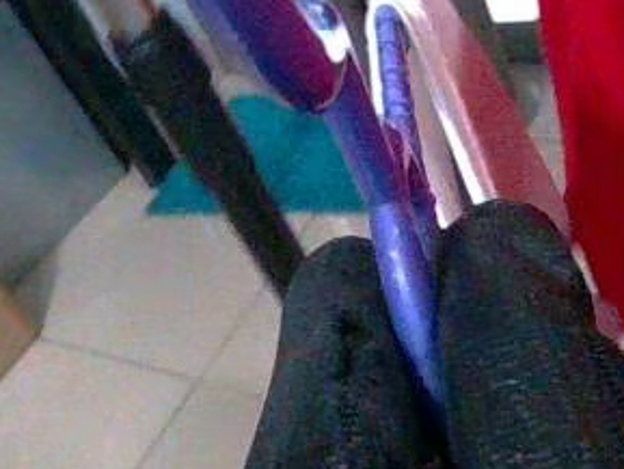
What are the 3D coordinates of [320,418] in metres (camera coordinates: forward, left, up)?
(0.067, -0.001, -0.014)

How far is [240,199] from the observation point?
37.0cm

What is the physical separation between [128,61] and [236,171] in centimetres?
6.4

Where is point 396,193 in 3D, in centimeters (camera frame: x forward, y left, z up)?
(8.3, -0.8, 0.4)

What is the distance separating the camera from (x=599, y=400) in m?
0.06

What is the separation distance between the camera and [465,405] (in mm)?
63

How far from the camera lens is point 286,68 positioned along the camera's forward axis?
6.4cm

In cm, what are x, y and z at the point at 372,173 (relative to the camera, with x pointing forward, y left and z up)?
(8.1, -0.6, 0.6)

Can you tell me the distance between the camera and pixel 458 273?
76 mm

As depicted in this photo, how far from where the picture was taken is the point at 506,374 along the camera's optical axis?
63mm

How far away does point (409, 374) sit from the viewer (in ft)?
0.24

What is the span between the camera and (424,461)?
0.07 metres

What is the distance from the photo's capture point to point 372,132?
7.8 cm
